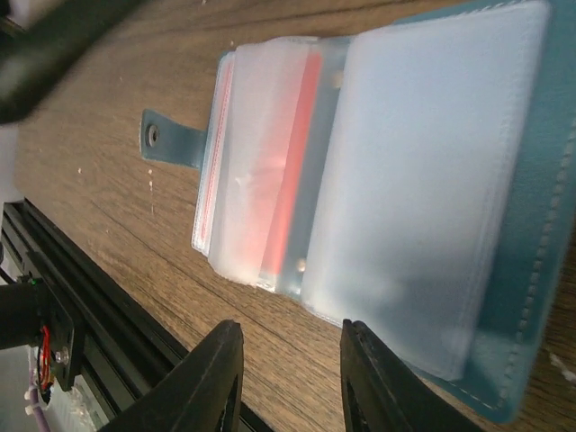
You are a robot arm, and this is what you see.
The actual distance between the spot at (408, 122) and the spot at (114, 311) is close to twenty-seven centimetres.
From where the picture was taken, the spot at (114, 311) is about twenty-eight centimetres away.
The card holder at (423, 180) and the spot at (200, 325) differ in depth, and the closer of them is the card holder at (423, 180).
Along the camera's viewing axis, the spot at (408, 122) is ten centimetres out.
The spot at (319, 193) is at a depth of twelve centimetres.
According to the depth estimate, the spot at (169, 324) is twenty-two centimetres from the camera.
